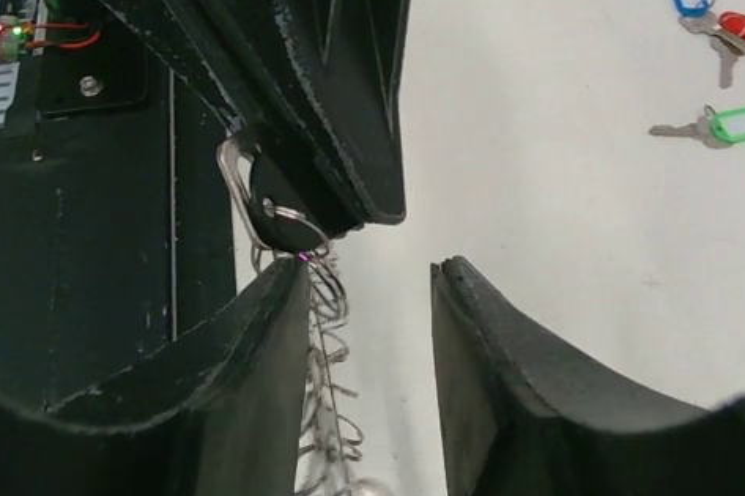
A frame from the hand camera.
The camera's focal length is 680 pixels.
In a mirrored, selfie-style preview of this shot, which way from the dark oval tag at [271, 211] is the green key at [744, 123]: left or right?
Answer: left
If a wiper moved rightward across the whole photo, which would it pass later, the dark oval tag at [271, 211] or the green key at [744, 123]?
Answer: the green key
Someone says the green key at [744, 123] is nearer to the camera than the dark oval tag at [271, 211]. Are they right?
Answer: no
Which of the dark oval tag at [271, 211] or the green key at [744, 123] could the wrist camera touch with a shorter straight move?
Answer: the dark oval tag
